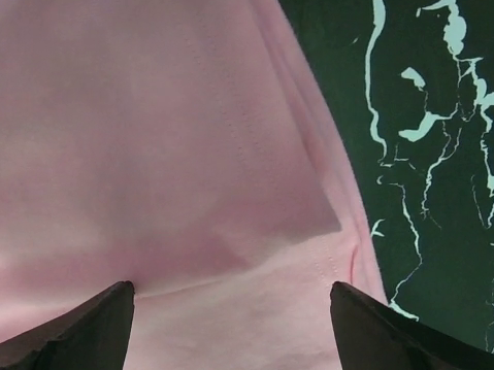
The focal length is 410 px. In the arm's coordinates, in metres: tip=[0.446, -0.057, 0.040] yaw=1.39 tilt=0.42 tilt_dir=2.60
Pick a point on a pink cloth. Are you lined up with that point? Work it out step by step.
Pink cloth: pixel (101, 137)
Spot straight below the gripper: (224, 271)
Offset right in the image ≈ -0.041 m
Offset up in the image ≈ 0.053 m
Image right, in the arm's axes = (cos(yaw), sin(yaw)) = (cos(1.39), sin(1.39)) = (0.180, 0.984)
Image up, in the arm's axes = (-sin(yaw), cos(yaw)) = (-0.984, 0.180)
Move = offset right * image right + offset up * image up = -0.041 * (0.180, 0.984) + 0.053 * (-0.984, 0.180) = (-0.060, -0.031) m
Target = tip + move = (0.446, -0.057) + (-0.060, -0.031) = (0.386, -0.088) m
Distance to move = sqrt((-0.060)^2 + (-0.031)^2) = 0.068 m
Lined up (within 0.02 m)? 0.068 >= 0.02, so no
